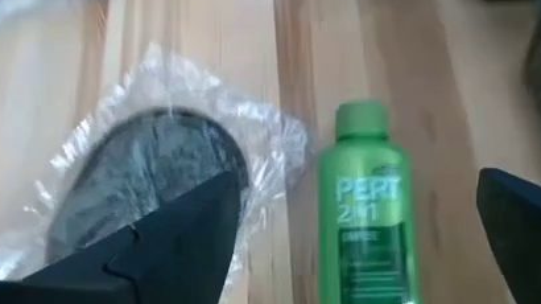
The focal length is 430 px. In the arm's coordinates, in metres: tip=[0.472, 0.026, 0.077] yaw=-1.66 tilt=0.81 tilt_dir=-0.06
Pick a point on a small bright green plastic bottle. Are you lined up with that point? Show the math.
Small bright green plastic bottle: at (356, 224)
Where the gripper would land if it went straight down: (361, 229)
Offset right in the image: about -0.001 m
Offset up in the image: about 0.002 m
Image right, in the arm's axes = (cos(yaw), sin(yaw)) = (cos(-1.66), sin(-1.66)) = (-0.089, -0.996)
Image up, in the arm's axes = (-sin(yaw), cos(yaw)) = (0.996, -0.089)
Move = offset right * image right + offset up * image up = -0.001 * (-0.089, -0.996) + 0.002 * (0.996, -0.089) = (0.002, 0.001) m
New position = tip + move = (0.472, 0.026) + (0.002, 0.001) = (0.474, 0.027) m
Distance to move = sqrt(0.002^2 + 0.001^2) = 0.002 m
Lined up (within 0.02 m)? 0.002 < 0.02, so yes
